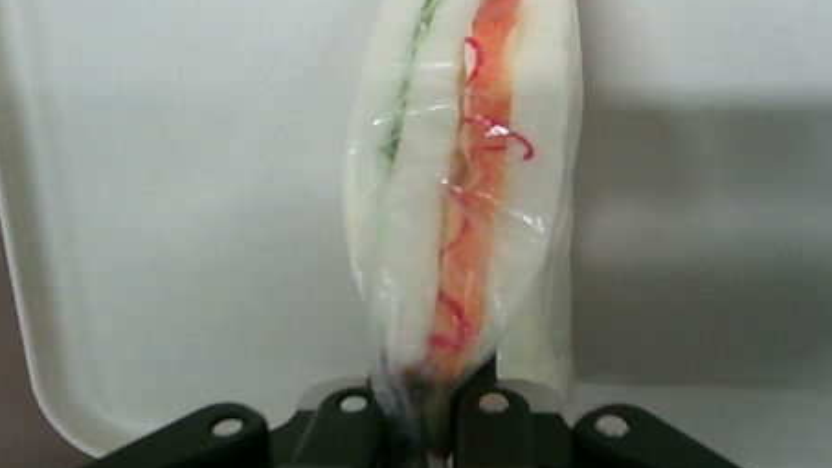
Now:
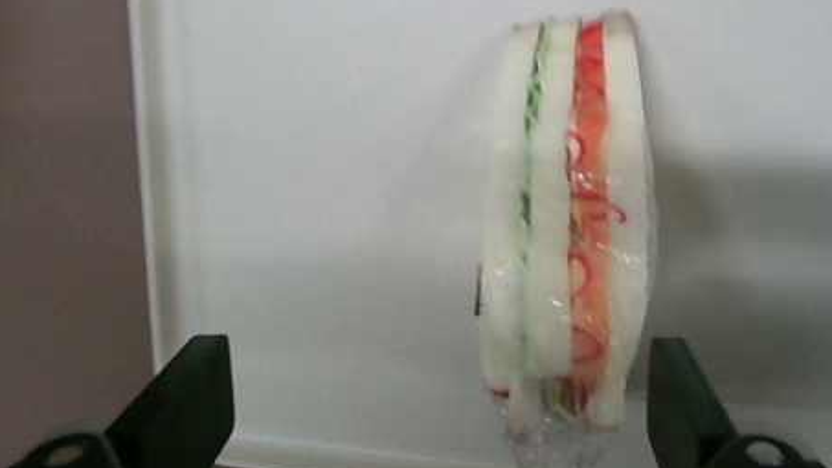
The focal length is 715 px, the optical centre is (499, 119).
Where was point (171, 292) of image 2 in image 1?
[41, 264]
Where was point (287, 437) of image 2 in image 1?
hidden
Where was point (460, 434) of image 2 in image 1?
hidden
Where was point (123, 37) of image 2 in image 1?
out of view
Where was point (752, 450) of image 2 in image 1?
on the gripper
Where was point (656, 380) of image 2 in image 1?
on the gripper
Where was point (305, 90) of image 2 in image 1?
[175, 7]
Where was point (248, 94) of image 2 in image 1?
[107, 16]
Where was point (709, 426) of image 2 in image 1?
on the gripper
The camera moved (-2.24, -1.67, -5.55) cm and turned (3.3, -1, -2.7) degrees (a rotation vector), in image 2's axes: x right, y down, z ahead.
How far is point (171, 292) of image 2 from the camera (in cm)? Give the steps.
Same point in image 1: (41, 264)
Lens distortion: small
Corrected for the turn = (41, 264) rotated by (-3.3, 1, 2.7) degrees = (46, 284)
Shift in x = 46 - 171 = -125 px
Pixels from centre = 46 - 499 = -453 px
Depth = (focal length * move right - pixels from centre * move ahead) / shift = (715 * (-2.24) - (-453) * (-5.55)) / (-125) = (-1601.6 - 2514.15) / (-125) = -4115.75 / (-125) = 32.9 cm
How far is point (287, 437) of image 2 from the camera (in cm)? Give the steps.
Same point in image 1: hidden, so can't triangulate
Estimated depth ~ 32.5 cm
